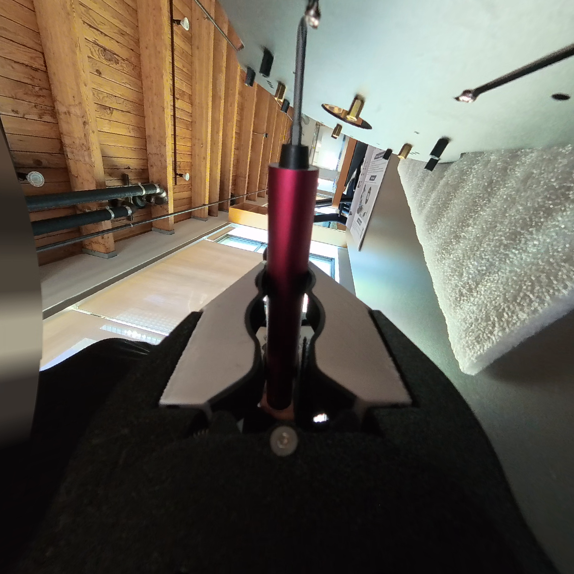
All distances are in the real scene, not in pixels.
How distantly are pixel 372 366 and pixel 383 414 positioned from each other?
0.048 ft

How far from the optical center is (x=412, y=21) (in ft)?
0.20

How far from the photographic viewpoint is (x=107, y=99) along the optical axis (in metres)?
2.69

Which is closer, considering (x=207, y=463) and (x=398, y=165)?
(x=207, y=463)

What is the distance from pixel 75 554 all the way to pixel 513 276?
145mm

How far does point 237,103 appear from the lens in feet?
16.22

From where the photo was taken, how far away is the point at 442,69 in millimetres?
74

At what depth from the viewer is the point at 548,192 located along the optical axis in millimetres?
90

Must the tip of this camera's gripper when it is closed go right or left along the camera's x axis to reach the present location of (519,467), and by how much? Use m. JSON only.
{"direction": "right", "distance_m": 0.077}

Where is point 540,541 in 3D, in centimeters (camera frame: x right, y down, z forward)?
(7.2, 7.2, 6.8)

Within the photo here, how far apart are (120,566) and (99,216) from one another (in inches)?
123.32

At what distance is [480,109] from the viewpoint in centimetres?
8.7

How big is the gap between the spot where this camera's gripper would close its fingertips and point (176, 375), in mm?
97

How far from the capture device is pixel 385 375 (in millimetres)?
69

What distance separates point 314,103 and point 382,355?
190 mm

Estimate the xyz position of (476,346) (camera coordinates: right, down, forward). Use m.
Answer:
(0.084, 0.026, 0.106)

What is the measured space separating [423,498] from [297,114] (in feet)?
0.36

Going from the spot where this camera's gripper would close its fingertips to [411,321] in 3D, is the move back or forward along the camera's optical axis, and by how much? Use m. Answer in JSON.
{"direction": "forward", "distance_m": 0.027}

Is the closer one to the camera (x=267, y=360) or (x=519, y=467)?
(x=519, y=467)

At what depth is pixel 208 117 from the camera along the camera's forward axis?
422.5 cm

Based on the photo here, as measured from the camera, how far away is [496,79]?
2.69 inches

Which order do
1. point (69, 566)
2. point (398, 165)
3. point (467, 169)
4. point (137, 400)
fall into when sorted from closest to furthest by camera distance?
point (69, 566) → point (137, 400) → point (467, 169) → point (398, 165)

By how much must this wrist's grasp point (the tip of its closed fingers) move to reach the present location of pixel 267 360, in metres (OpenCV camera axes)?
(-0.012, 0.061, 0.000)

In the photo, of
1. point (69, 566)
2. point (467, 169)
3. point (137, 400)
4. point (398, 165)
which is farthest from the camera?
point (398, 165)

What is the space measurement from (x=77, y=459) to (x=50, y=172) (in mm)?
3400

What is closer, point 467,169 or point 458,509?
point 458,509

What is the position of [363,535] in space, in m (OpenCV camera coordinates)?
(0.012, 0.041, 0.039)
